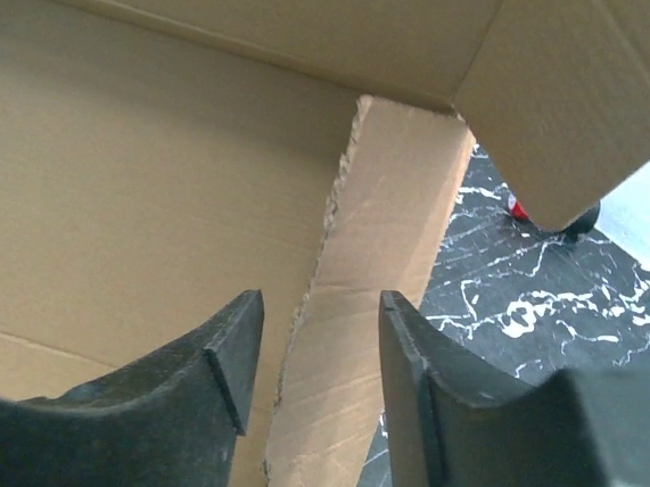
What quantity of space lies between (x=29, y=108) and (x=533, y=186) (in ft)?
0.637

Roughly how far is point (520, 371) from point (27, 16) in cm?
33.2

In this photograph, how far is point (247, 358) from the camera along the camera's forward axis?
12.8 cm

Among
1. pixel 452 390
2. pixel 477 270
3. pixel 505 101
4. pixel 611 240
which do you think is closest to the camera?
pixel 452 390

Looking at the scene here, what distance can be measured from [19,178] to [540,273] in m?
0.375

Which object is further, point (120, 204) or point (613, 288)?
point (613, 288)

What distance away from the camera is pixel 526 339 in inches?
13.95

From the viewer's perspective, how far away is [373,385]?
18.3 cm

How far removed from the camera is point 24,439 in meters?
0.044

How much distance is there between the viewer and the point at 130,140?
7.95 inches

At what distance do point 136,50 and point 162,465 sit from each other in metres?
0.159

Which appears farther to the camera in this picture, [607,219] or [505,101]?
[607,219]

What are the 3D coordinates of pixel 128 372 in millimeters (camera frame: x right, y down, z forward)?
(-33, 22, 84)

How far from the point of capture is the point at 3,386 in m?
0.255

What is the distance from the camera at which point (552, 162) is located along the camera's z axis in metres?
0.118

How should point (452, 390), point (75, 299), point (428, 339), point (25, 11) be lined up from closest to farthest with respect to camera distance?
point (452, 390)
point (428, 339)
point (25, 11)
point (75, 299)

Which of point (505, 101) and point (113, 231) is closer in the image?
point (505, 101)

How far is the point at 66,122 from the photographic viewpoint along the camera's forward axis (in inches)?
7.99

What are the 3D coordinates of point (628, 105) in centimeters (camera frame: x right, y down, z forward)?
(6.2, -2.8, 9.7)

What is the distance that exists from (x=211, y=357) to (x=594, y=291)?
0.405m

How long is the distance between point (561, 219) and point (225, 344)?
3.35 inches

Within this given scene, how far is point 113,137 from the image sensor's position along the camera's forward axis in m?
0.203

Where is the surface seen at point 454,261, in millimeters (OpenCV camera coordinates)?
(107, 14, 402)
